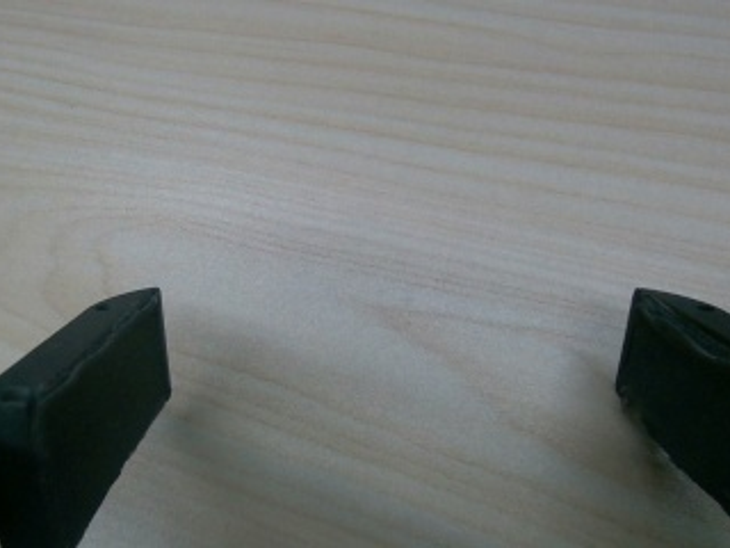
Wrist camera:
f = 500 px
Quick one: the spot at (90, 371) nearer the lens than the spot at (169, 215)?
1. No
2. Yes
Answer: 2.
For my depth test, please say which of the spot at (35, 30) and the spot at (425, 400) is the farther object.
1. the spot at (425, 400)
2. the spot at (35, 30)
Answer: 2.
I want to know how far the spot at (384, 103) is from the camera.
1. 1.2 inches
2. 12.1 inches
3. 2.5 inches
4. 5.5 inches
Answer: 4.
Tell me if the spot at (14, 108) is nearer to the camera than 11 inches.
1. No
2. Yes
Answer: 2.
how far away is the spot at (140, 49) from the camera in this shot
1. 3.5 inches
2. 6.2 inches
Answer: 2.
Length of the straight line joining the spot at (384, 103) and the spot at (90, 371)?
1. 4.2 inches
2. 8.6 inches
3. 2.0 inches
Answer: 1.
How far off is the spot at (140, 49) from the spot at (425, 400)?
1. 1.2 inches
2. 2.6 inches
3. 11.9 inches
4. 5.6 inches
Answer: 4.
